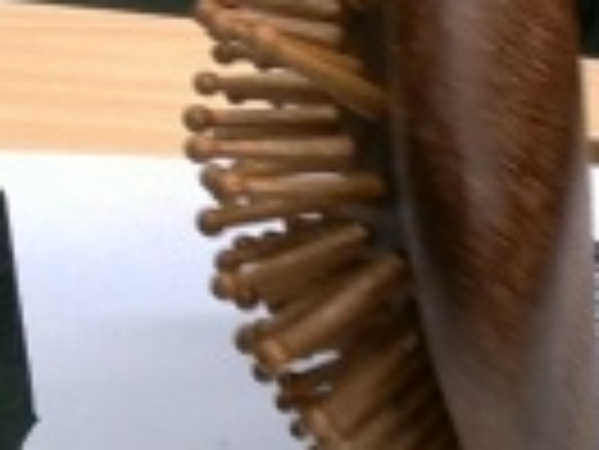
Q: Estimate how far from the lens the surface at (197, 334) is. Answer in a sentence.
A: The distance between the camera and the surface at (197, 334) comes out to 307 mm.
Q: camera-to-surface at (215, 329) minus camera-to-surface at (560, 188)? Answer in a sentence.
A: The depth gap between the surface at (560, 188) and the farther surface at (215, 329) is 227 mm.
Q: What is the depth value of the surface at (197, 288)? Answer in a sentence.
A: The camera depth at the surface at (197, 288) is 318 mm.
Q: camera distance: the surface at (106, 15) less than the surface at (451, 379)? Write 1 for yes and 0 for no.
A: 0
Q: How far would I have to move to get from the surface at (197, 334) to the surface at (188, 193) in a straight line? Answer in a sentence.
A: In the real scene, the surface at (197, 334) and the surface at (188, 193) are separated by 56 mm, point to point.
Q: Range to the surface at (188, 193)? Answer in a sentence.
A: The distance between the camera and the surface at (188, 193) comes out to 342 mm.
Q: Now find how far the surface at (106, 15) is from the surface at (197, 288). Answer in a sentence.
A: The real-world distance between the surface at (197, 288) and the surface at (106, 15) is approximately 151 mm.
